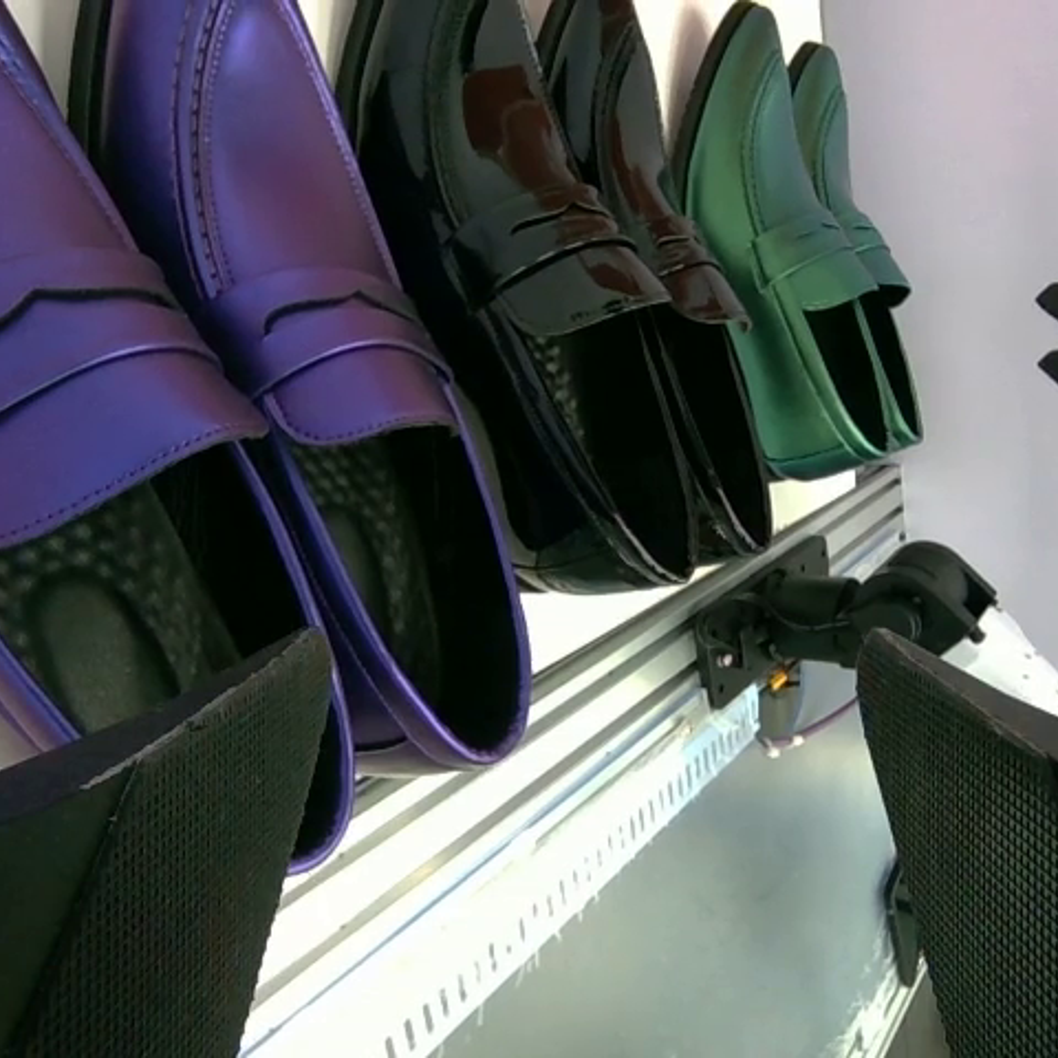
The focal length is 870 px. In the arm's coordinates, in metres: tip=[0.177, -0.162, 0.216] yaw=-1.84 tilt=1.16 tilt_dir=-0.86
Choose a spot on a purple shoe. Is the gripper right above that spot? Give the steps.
Purple shoe: pixel (203, 115)
Spot straight below the gripper: (134, 588)
Gap right in the picture ≈ 0.011 m
Gap up in the picture ≈ 0.137 m
Picture right, in the arm's axes = (cos(yaw), sin(yaw)) = (cos(-1.84), sin(-1.84)) = (-0.266, -0.964)
Picture up, in the arm's axes = (-sin(yaw), cos(yaw)) = (0.964, -0.266)
Move = gap right * picture right + gap up * picture up = 0.011 * (-0.266, -0.964) + 0.137 * (0.964, -0.266) = (0.129, -0.047) m
New position = tip + move = (0.177, -0.162) + (0.129, -0.047) = (0.306, -0.209) m
Distance to move = sqrt(0.129^2 + (-0.047)^2) = 0.137 m
Lined up (within 0.02 m)? 0.137 >= 0.02, so no
